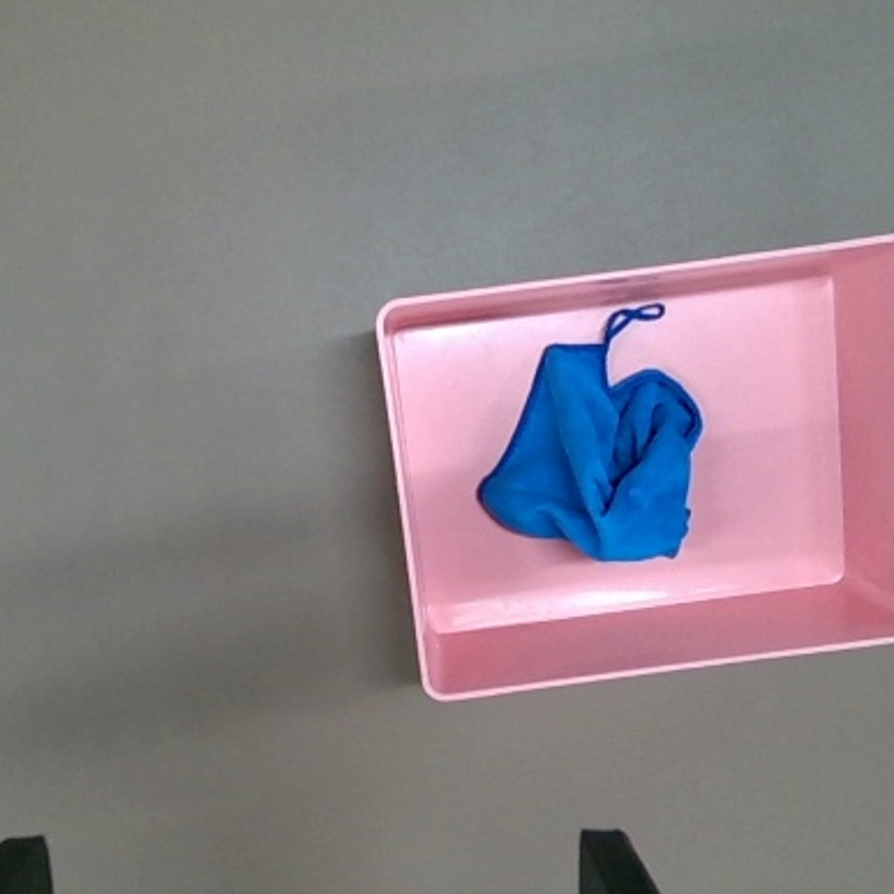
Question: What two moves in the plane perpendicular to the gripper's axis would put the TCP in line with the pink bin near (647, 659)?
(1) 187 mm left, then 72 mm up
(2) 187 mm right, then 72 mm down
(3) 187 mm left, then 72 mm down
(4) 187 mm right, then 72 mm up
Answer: 2

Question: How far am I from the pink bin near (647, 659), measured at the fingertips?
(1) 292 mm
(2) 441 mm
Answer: 2

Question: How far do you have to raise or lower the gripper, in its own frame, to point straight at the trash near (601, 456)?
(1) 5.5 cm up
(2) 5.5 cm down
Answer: 1

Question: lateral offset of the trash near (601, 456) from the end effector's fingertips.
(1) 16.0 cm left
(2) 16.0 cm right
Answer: 2

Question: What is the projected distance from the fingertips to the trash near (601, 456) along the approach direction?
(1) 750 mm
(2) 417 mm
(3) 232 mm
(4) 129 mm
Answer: 2

